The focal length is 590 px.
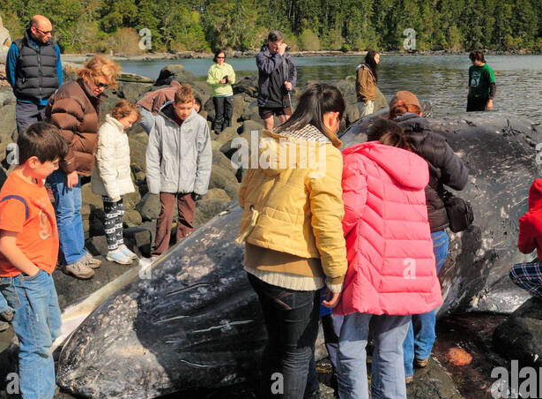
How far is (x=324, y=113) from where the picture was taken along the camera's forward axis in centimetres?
371

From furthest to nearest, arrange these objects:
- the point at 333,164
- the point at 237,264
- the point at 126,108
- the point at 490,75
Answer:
1. the point at 490,75
2. the point at 126,108
3. the point at 237,264
4. the point at 333,164

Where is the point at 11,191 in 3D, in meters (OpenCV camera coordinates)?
(-1.80, -0.05, 4.15)

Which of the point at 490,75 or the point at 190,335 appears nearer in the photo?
the point at 190,335

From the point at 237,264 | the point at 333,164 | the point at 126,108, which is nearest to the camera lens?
the point at 333,164

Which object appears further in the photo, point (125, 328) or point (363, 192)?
point (125, 328)

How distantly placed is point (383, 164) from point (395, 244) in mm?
529

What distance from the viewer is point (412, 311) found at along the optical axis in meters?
3.87

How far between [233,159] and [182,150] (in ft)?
18.0

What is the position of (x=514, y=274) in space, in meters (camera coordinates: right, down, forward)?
(2.29, 0.71, 5.56)

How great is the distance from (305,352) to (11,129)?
12.5 meters

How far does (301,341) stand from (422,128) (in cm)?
194

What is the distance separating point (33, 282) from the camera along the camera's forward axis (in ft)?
13.8

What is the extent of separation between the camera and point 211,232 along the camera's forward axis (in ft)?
17.8

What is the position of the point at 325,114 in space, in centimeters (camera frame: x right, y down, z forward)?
(34, -53, 372)

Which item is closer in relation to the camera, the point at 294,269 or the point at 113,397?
the point at 294,269

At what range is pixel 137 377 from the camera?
4695mm

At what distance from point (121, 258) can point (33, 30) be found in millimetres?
3016

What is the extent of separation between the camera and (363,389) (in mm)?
3941

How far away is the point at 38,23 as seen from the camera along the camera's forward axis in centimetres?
720

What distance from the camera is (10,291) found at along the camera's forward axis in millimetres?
4208

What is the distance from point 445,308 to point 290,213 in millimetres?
3126

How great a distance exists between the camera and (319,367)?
523cm
